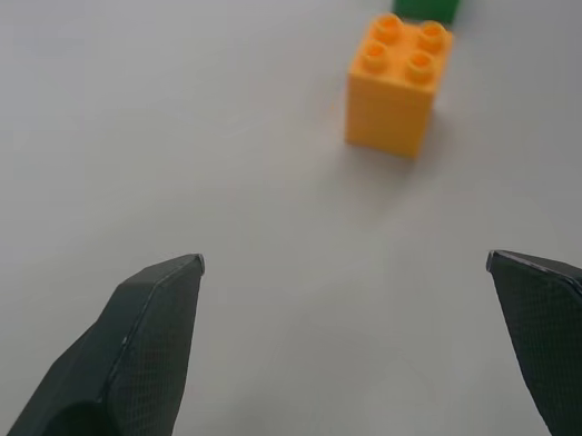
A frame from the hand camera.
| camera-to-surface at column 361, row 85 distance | 160 mm |
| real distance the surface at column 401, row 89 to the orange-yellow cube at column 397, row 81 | 3 mm |
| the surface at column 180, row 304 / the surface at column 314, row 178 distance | 106 mm |
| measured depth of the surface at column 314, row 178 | 179 mm |
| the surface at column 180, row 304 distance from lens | 83 mm |
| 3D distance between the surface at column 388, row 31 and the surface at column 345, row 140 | 45 mm |
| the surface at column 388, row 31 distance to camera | 163 mm |
